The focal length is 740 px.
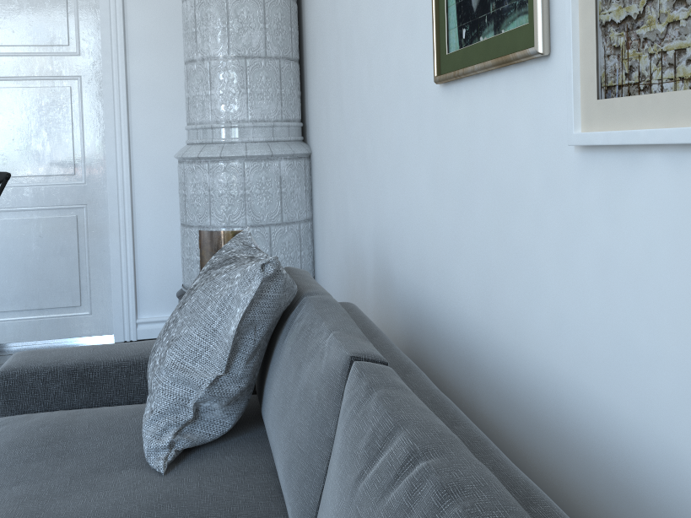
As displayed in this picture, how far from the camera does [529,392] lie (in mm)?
1420

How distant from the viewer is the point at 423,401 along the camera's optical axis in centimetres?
140

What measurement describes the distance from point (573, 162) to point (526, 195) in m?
0.19

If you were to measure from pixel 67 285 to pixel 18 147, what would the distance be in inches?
32.0

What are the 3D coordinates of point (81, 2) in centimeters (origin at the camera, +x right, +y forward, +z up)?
(-147, 399, 142)

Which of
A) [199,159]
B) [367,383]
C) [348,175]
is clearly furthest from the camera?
[199,159]

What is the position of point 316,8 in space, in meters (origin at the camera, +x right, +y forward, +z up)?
(-0.14, 3.40, 1.18)

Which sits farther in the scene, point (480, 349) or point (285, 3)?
point (285, 3)

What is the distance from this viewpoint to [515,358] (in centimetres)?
147

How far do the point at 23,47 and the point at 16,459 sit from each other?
2914 millimetres

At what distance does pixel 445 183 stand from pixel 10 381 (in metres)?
1.31

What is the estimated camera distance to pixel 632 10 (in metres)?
0.97

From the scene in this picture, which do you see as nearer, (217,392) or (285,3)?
(217,392)

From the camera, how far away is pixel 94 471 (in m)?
1.70

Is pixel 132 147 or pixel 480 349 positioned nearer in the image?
pixel 480 349

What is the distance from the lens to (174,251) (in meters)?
4.25

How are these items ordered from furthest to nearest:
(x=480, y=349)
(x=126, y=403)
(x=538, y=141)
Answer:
(x=126, y=403) → (x=480, y=349) → (x=538, y=141)

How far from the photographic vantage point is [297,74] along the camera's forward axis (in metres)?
3.78

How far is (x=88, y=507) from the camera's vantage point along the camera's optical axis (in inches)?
59.9

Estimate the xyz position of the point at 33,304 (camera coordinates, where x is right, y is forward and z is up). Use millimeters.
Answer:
(-1732, 4197, -250)

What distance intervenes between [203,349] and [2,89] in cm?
296

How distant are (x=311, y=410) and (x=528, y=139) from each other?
0.63 metres

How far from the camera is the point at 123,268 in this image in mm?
4184
